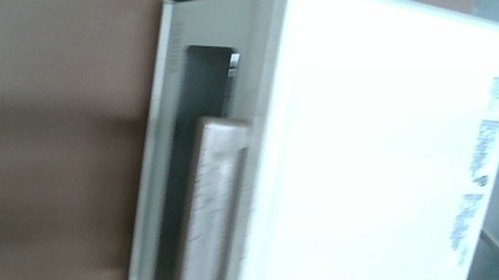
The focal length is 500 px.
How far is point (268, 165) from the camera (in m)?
0.275
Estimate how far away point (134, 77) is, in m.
0.444
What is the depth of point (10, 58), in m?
0.399
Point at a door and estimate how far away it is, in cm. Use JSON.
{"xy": [158, 181], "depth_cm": 42.5}
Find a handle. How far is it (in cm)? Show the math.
Location: (208, 220)
Endpoints: (182, 225), (232, 233)
Apparent span = √((232 - 182)² + (233 - 225)²) = 51 px
Real span ≈ 3.1 cm
Depth = focal length × real span / apparent span = 500 × 3.1 / 51 = 30.4 cm
